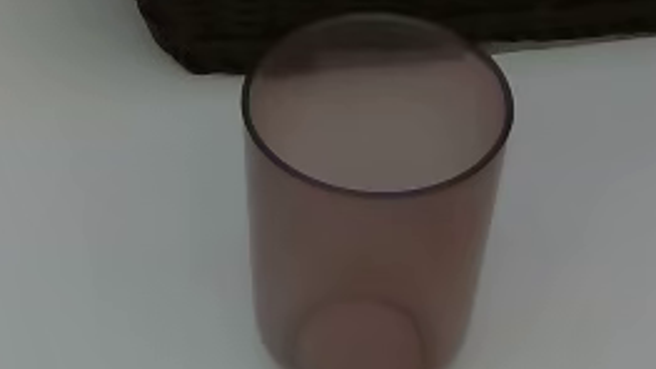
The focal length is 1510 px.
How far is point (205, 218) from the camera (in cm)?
47.7
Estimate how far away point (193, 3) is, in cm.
48.8
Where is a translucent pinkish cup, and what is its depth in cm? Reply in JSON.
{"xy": [372, 198], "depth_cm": 34.9}
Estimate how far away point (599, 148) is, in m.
0.50
